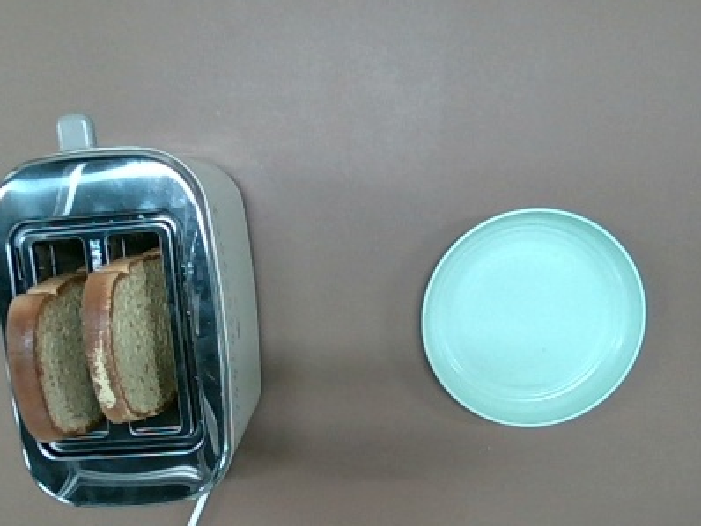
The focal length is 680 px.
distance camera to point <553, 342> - 63 cm
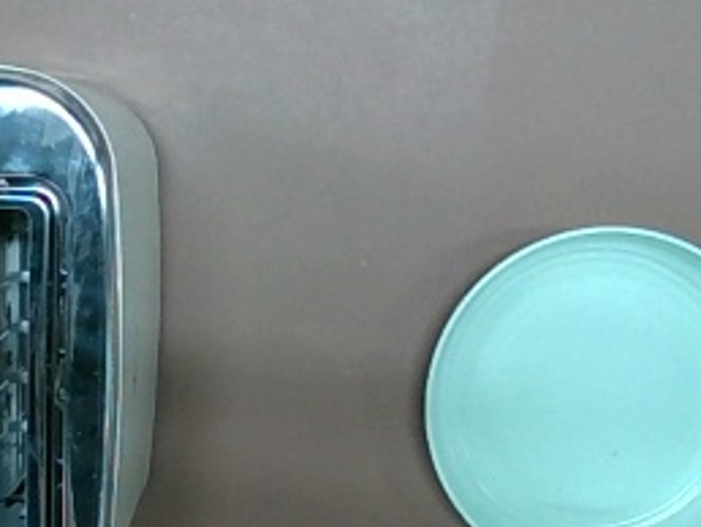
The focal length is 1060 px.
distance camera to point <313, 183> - 59 cm
